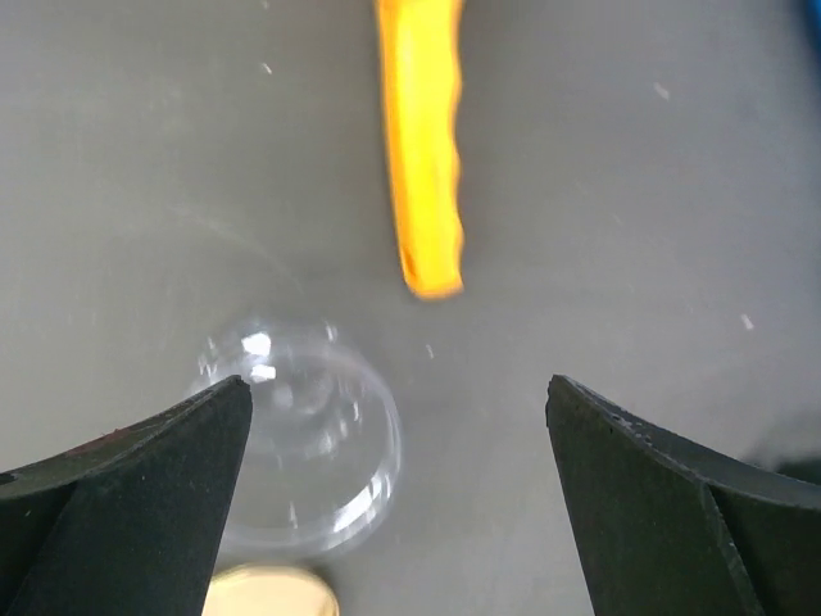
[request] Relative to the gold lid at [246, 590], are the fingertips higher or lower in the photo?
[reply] Higher.
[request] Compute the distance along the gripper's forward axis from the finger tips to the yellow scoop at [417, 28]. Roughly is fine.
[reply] ~95 mm.
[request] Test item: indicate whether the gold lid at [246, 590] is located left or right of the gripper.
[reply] Left.
